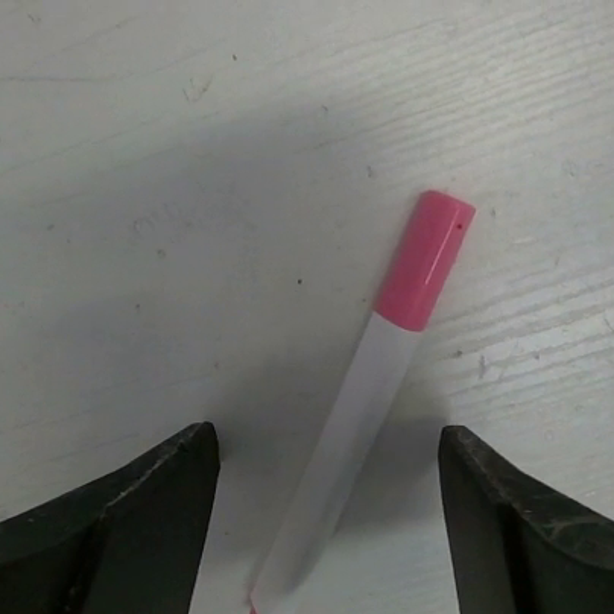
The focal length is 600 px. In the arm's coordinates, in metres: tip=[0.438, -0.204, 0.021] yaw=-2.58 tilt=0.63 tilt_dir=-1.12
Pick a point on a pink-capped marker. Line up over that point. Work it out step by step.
Pink-capped marker: at (441, 219)
Going straight down, the gripper lands at: (325, 432)
Offset right in the picture ≈ 0.026 m
Offset up in the picture ≈ 0.052 m
Picture right, in the arm's axes = (cos(yaw), sin(yaw)) = (cos(-2.58), sin(-2.58)) = (-0.846, -0.533)
Picture up, in the arm's axes = (-sin(yaw), cos(yaw)) = (0.533, -0.846)
Move = offset right × picture right + offset up × picture up = 0.026 × (-0.846, -0.533) + 0.052 × (0.533, -0.846) = (0.006, -0.058) m
Target = tip + move = (0.438, -0.204) + (0.006, -0.058) = (0.444, -0.262) m
Distance to move = √(0.006² + (-0.058)²) = 0.058 m
Lined up before moving (within 0.02 m)? 0.058 ≥ 0.02, so no
